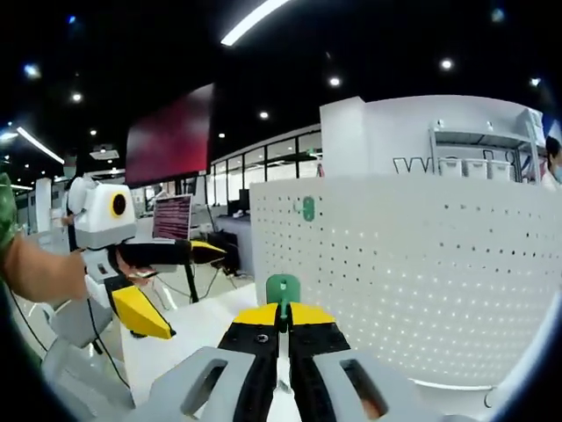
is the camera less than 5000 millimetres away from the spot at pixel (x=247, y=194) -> yes
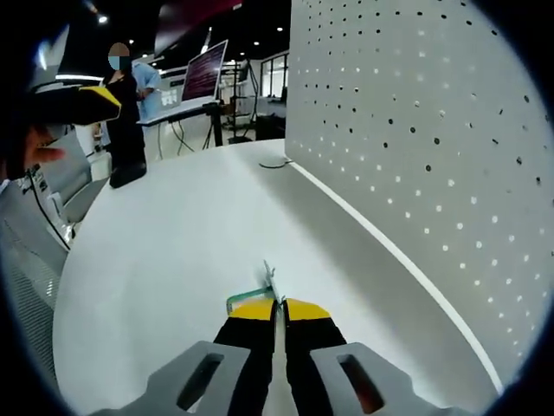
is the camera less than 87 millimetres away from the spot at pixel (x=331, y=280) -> no
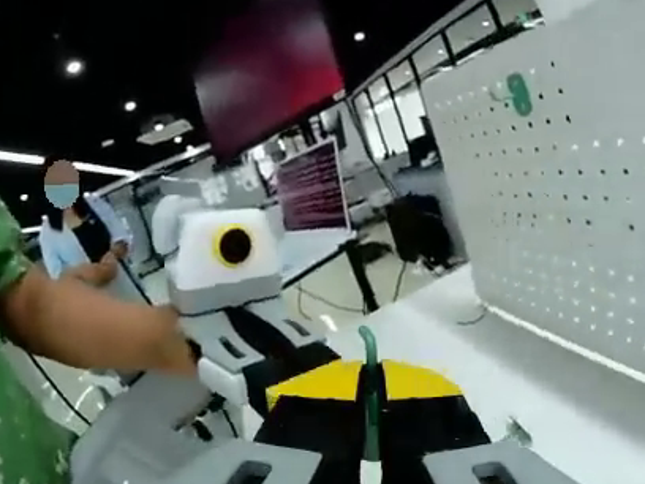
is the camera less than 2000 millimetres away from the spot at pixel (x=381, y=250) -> no
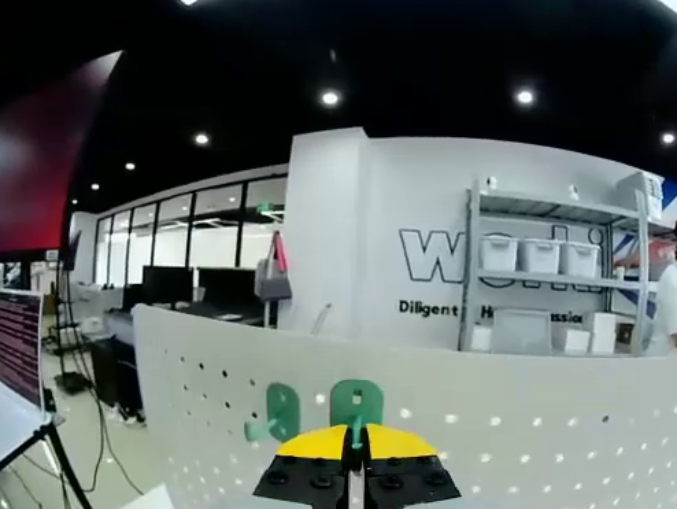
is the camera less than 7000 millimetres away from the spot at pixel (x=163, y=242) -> yes
